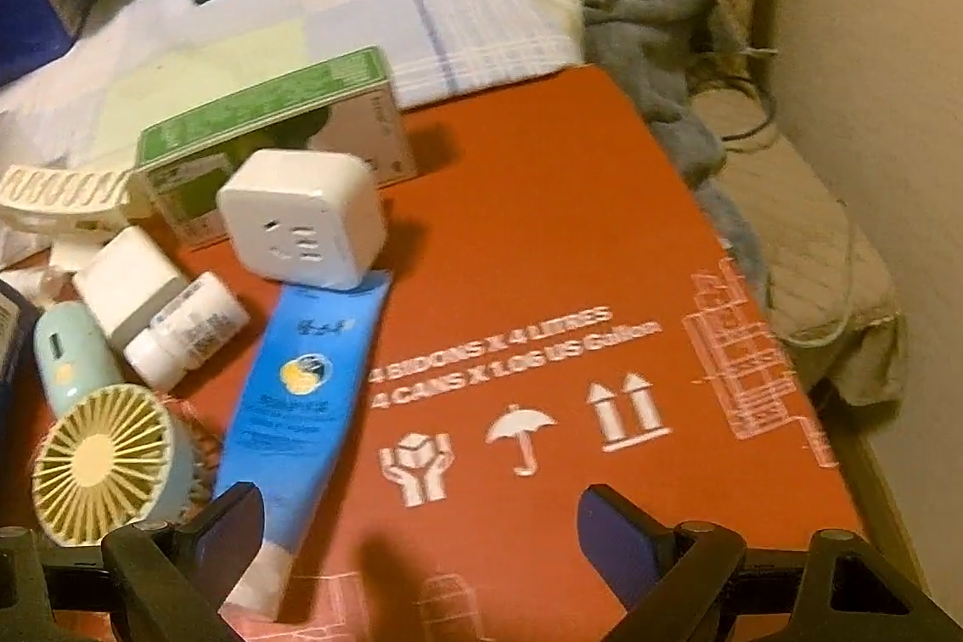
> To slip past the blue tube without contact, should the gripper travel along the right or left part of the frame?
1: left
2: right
2
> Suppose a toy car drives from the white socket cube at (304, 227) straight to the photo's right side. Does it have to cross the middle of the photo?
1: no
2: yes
2
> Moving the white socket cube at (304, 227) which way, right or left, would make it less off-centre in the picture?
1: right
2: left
1
